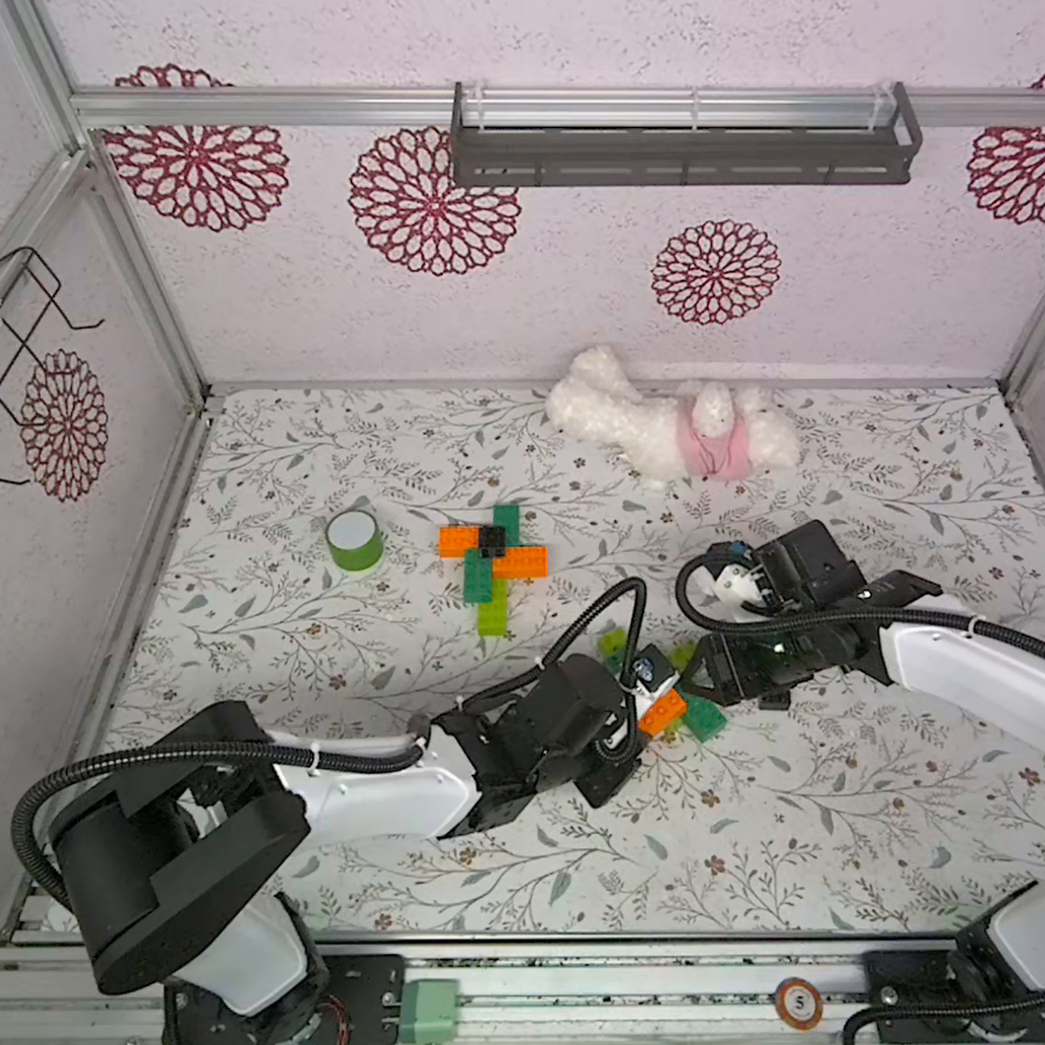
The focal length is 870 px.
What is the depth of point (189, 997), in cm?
75.1
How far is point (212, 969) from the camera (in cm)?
55.2
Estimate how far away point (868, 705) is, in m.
0.935
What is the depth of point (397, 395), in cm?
123.3
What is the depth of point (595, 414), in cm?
106.3
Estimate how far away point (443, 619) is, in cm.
100.6
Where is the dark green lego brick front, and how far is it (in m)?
(477, 565), 1.009 m
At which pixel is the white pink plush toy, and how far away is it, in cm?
(712, 430), 101.7 cm
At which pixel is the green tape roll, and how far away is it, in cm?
(355, 542), 100.4 cm
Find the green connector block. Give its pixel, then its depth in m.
(428, 1003), 0.737 m
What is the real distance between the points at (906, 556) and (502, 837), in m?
0.581
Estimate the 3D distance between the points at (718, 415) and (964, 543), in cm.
35.4
